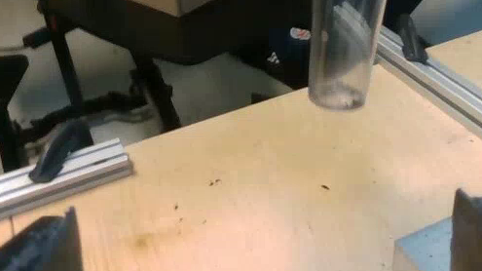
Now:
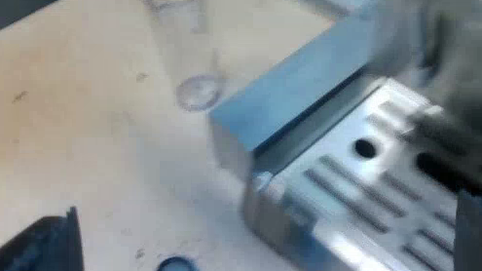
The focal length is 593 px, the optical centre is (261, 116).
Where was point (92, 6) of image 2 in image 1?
[287, 113]
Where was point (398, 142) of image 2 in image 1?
out of view
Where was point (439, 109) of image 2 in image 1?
out of view
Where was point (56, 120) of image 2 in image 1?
[242, 212]
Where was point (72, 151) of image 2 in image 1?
[252, 245]
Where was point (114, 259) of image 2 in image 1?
out of view
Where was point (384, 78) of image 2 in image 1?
out of view
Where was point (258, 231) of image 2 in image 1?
out of view
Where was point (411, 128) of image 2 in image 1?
out of view
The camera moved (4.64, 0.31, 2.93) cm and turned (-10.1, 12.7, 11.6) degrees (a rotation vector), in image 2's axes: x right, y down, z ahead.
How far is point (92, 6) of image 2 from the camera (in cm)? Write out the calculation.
Same point in image 1: (287, 113)
Lens distortion: small
Without the rotation = (287, 113) rotated by (10.1, -12.7, -11.6) degrees = (142, 15)
Parallax in x = 142 − 92 = 50 px
Pixels from centre = 142 − 261 = -119 px
Depth = (focal length × move right − pixels from centre × move ahead) / parallax = (593 × 4.64 − (-119) × 2.93) / 50 = (2751.52 − (-348.67)) / 50 = 3100.19 / 50 = 62.0 cm
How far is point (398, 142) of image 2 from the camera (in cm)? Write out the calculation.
Same point in image 1: out of view, so can't triangulate
Depth by eye ≈ 39.7 cm
